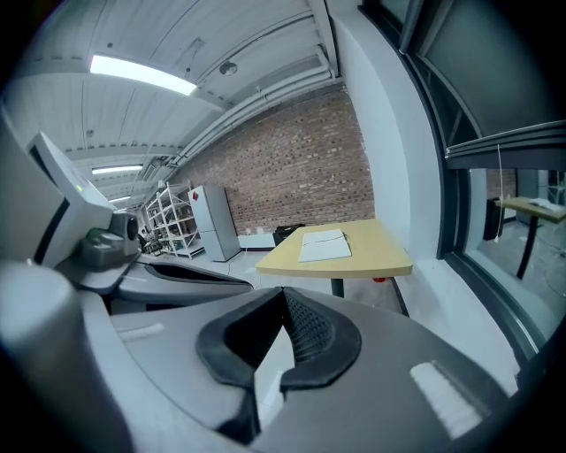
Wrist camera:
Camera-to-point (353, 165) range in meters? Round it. 7.4 m
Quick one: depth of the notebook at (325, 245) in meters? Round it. 2.7 m
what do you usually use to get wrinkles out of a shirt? An iron or a steamer
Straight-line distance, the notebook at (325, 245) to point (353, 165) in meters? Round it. 7.1 m
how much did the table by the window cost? Can't tell the table's price from a photo.
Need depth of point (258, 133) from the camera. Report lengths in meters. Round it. 9.5 m
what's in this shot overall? A fisheye wrist-camera view of a bright room, with a dark gripper in front, a light wood-topped table, a brick wall, shelving and a window.
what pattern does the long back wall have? Exposed brickwork
